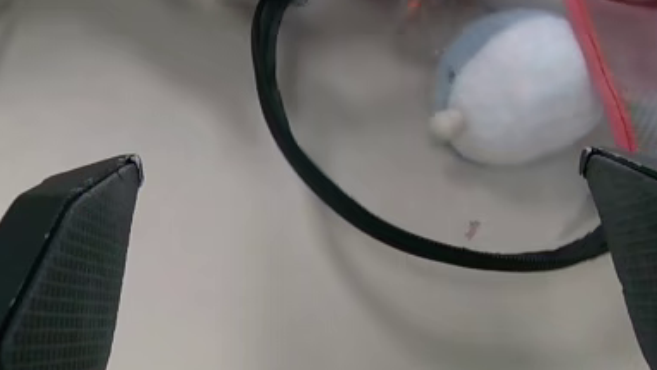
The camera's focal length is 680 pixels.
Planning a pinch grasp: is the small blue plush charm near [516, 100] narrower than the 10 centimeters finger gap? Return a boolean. true
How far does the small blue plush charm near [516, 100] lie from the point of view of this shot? 30.9 centimeters
